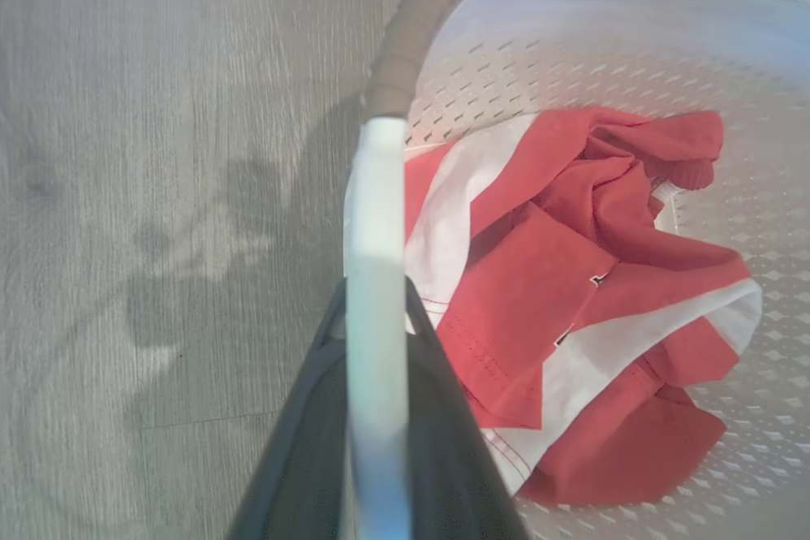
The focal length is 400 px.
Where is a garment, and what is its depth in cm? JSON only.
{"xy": [579, 301], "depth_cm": 17.2}
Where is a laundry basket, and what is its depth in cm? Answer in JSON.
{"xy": [760, 37], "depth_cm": 15.6}
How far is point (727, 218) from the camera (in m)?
0.245
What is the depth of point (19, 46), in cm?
24.9
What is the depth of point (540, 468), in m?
0.189
